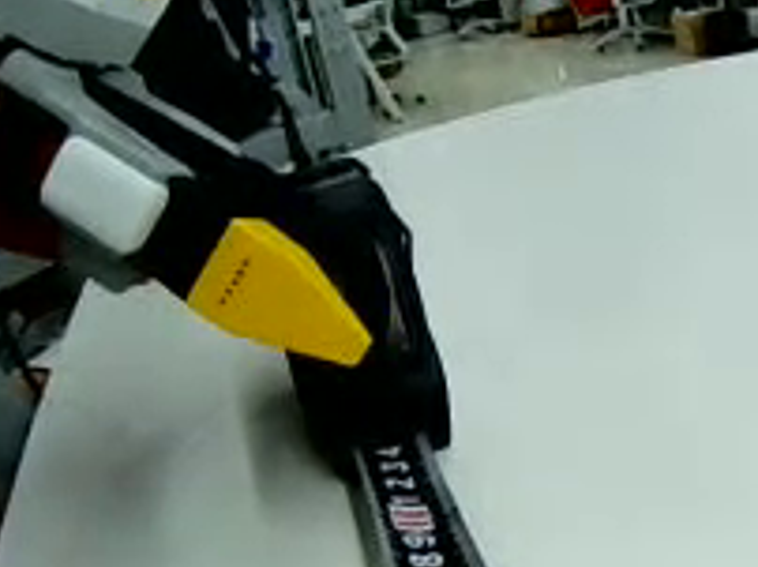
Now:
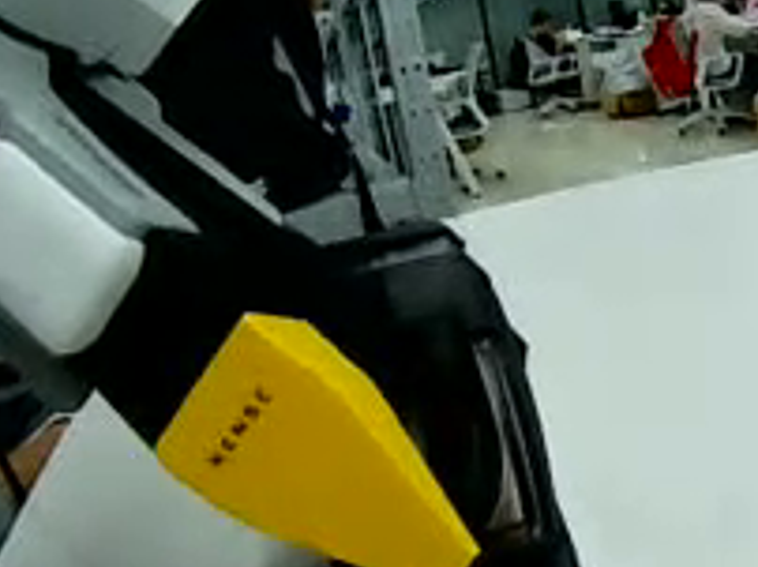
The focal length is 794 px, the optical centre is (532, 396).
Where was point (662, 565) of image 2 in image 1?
[509, 373]
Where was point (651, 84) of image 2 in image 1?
[568, 3]
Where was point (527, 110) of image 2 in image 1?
[446, 33]
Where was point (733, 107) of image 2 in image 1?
[651, 22]
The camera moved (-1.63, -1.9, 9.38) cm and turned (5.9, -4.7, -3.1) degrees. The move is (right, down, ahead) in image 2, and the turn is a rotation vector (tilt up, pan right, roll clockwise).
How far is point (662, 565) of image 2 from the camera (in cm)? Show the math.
In image 1: (509, 373)
Lens distortion: small
Without the rotation = (509, 373) rotated by (-5.9, 4.7, 3.1) degrees = (573, 455)
Parallax in y = 455 - 565 = -110 px
Pixels from centre = 455 - 396 = 59 px
Depth = (focal length × move down - pixels from centre × move ahead) / parallax = (794 × (-1.9) - 59 × 9.38) / (-110) = (-1508.6 - 553.42) / (-110) = -2062.02 / (-110) = 18.7 cm
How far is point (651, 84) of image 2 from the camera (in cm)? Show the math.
In image 1: (568, 3)
Lens distortion: too large to triangulate
Estimated depth ≈ 520.5 cm
